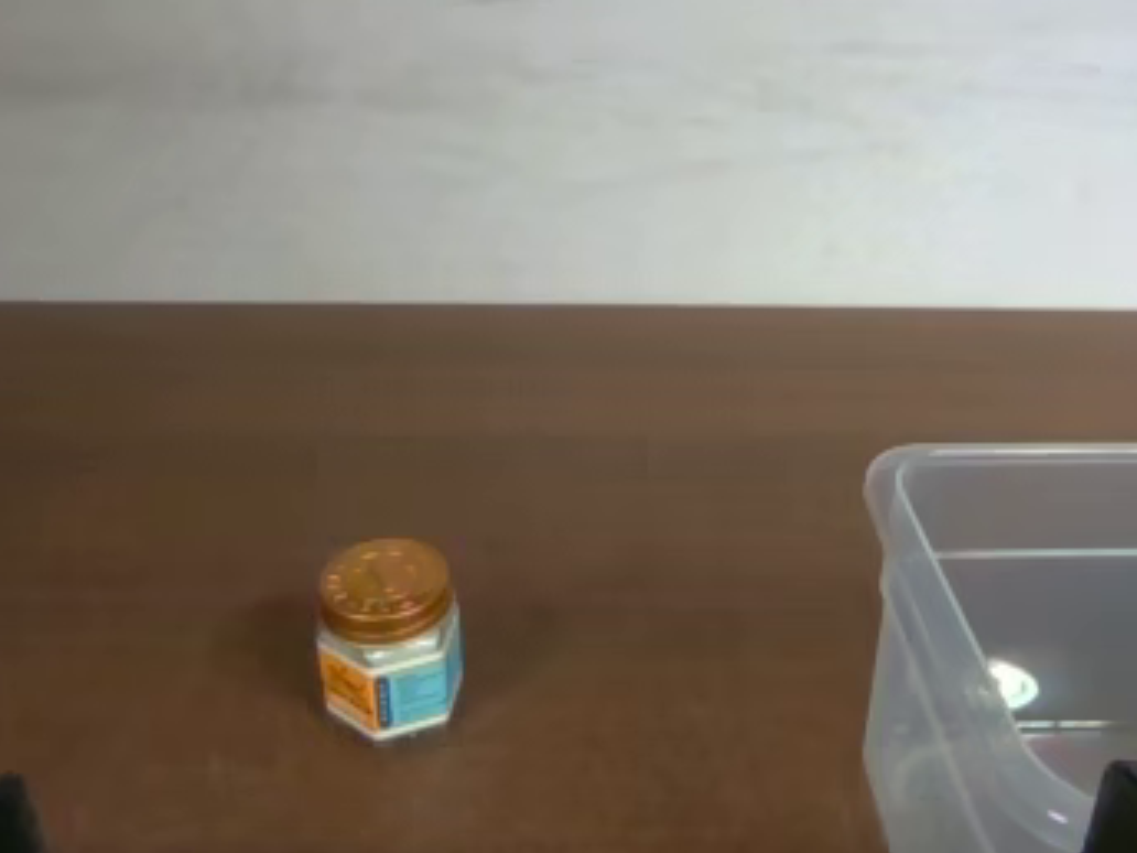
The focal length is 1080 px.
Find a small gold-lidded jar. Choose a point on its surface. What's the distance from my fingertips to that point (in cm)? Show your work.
Where the fingertips would meet: at (566, 825), depth ≈ 9.5 cm
Small gold-lidded jar: at (391, 613), depth ≈ 31.9 cm
Ahead = object depth − fingertip depth = 31.9 − 9.5 = 22.4 cm
Right of the fingertips ≈ -5.4 cm
Down from the fingertips ≈ 1.6 cm
Total distance = √(ahead² + right² + down²) = √(22.4² + (-5.4)² + 1.6²) = 23.1 cm
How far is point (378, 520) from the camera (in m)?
0.44
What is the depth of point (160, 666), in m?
0.36
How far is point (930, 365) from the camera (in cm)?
57.7
